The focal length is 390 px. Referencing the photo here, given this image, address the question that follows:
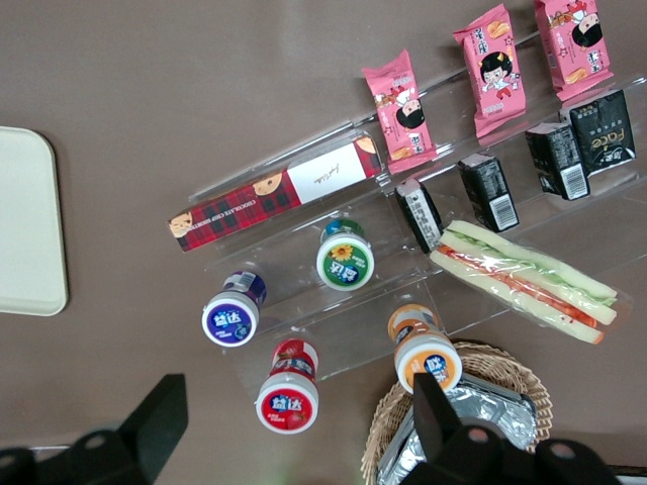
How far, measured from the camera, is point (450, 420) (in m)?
0.106

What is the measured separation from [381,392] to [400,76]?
1.493ft

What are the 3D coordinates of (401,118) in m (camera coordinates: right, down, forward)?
(0.082, -0.138, 0.430)

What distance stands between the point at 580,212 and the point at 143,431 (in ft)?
1.905

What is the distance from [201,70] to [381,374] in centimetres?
49.6

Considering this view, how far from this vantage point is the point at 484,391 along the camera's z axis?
513 mm

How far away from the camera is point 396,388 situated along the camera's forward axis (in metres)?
0.563

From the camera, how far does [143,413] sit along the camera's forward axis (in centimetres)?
11.0

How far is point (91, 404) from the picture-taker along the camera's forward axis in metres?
0.624

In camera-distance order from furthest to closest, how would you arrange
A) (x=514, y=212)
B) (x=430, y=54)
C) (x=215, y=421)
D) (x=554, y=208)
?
(x=215, y=421) → (x=554, y=208) → (x=430, y=54) → (x=514, y=212)

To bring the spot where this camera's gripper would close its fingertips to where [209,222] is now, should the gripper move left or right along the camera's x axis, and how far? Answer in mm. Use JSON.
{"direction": "left", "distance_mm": 118}

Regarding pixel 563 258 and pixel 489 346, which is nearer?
pixel 563 258

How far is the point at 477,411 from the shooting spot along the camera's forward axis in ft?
1.829

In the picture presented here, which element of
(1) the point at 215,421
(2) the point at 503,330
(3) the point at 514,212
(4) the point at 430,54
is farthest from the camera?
(1) the point at 215,421

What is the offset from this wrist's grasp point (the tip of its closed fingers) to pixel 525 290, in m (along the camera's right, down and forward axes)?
(0.172, -0.014, 0.165)

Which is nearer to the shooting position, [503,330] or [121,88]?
[121,88]

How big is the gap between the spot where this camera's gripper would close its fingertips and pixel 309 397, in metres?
0.202

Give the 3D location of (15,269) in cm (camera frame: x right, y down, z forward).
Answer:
(-45.3, 3.8, 56.0)

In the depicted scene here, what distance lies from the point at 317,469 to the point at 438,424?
0.641 metres

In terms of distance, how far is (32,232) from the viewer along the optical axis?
544mm

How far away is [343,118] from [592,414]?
1.966 feet

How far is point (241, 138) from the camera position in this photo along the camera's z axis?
0.505 meters

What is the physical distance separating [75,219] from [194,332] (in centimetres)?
23.1

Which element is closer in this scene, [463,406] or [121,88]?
[121,88]

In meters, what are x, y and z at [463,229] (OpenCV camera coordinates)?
(0.126, -0.012, 0.363)

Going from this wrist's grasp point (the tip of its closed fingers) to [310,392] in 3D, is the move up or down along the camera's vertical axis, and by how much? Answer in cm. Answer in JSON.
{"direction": "down", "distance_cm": 7.9}

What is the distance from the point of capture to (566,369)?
0.589 metres
